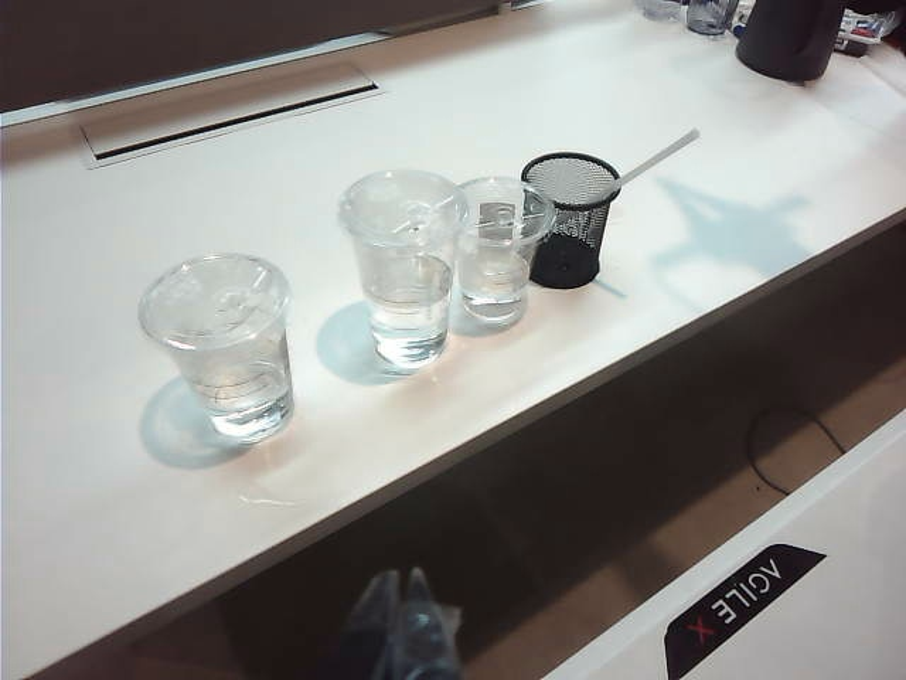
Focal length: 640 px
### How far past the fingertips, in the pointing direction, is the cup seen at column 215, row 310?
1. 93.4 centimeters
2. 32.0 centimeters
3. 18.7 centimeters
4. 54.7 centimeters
2

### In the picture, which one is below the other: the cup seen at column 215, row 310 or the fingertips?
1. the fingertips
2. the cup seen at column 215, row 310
1

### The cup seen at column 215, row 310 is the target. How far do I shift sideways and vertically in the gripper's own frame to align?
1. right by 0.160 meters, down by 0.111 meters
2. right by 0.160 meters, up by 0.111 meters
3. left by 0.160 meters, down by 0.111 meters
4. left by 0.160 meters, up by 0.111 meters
3

